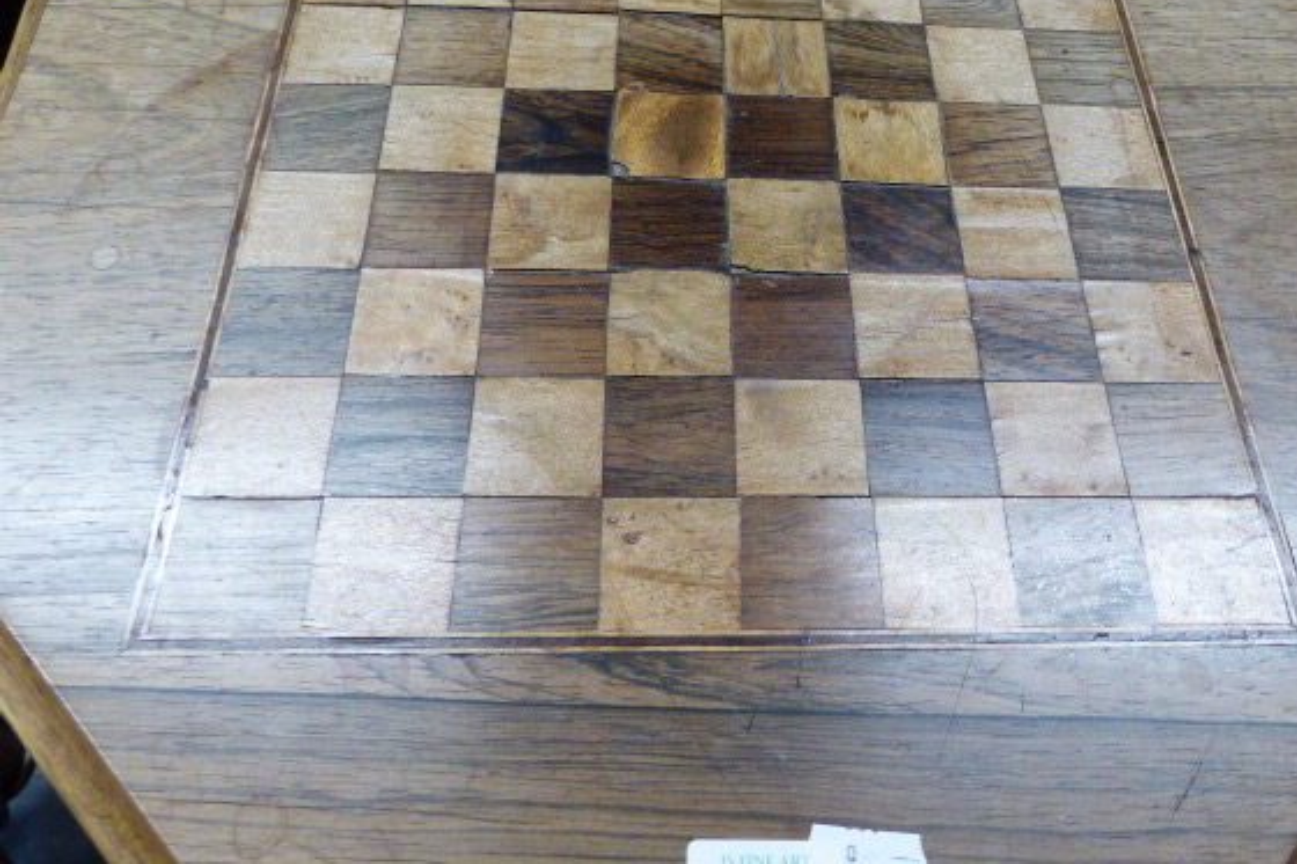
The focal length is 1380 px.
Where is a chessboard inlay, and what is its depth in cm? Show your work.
Pixel: (707, 290)
Endpoints: (225, 281), (1207, 309)
Size in pixels = sqrt((1207 - 225)^2 + (309 - 281)^2) = 982 px
Real size: about 36.5 cm
Distance from the camera = focal length * real size / size in pixels = 1380 * 36.5 / 982 = 51.3 cm
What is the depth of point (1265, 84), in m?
0.593
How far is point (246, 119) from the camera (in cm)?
54.1
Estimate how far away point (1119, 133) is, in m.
0.574
